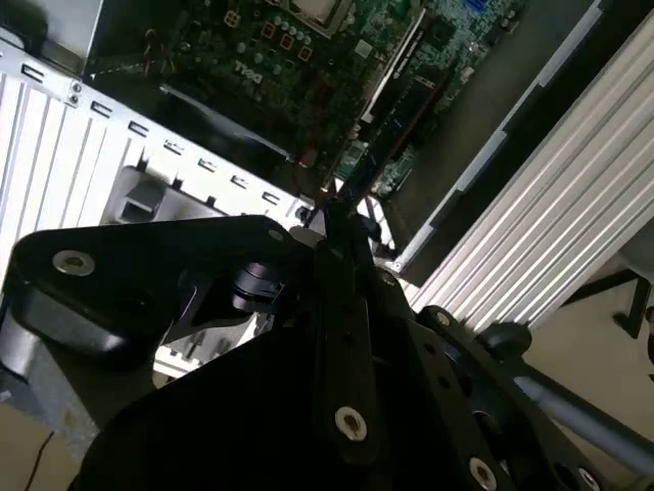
The point at (559, 132) appears at a camera distance of 42 centimeters.
In the comparison between the point at (196, 284) and the point at (481, 79), the closer to the camera is the point at (196, 284).
Measured from the camera, the closer of the point at (135, 138) and the point at (517, 298) is the point at (135, 138).
